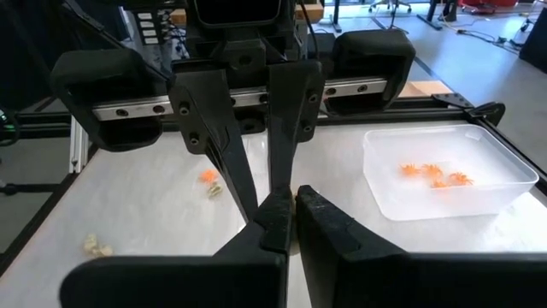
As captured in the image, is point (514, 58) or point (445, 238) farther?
point (514, 58)

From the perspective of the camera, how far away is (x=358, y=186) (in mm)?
421

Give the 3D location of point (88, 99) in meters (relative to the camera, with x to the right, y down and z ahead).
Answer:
(-0.098, -0.028, 0.147)

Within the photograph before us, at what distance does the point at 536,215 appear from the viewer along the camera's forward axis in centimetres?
36.8

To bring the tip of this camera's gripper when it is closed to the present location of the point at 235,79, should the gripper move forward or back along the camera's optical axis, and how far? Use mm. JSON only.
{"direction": "forward", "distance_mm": 45}

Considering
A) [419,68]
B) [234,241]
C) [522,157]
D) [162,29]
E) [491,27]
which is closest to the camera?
[234,241]

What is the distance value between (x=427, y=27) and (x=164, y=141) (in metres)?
4.36

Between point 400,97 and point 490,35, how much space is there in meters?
3.69

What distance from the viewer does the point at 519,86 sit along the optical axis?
238.2 centimetres

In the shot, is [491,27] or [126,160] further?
[491,27]

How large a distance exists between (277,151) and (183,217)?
0.995ft

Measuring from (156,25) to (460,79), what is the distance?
257.4 cm

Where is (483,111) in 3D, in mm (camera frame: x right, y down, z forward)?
(412, -79, 536)

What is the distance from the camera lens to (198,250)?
34.6cm

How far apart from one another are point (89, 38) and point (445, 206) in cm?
60.9

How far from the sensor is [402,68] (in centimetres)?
15.7

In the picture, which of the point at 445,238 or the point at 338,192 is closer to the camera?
the point at 445,238

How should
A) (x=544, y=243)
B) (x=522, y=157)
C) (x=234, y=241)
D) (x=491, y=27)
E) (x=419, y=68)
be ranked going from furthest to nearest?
(x=491, y=27)
(x=419, y=68)
(x=522, y=157)
(x=544, y=243)
(x=234, y=241)

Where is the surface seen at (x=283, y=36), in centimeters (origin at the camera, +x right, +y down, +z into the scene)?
(0.6, -6.4, 15.3)

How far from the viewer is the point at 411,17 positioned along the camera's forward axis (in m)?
4.07

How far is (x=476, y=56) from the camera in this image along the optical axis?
2.95 meters

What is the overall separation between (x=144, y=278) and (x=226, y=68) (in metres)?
0.13

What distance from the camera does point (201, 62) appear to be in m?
0.14

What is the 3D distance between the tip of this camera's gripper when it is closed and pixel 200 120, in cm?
6.9

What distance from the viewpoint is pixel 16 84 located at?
2355 millimetres

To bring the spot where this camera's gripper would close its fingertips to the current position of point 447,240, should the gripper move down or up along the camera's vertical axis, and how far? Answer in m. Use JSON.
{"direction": "down", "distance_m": 0.092}

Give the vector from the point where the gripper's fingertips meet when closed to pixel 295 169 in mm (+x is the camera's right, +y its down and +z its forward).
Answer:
(28, 10, 349)
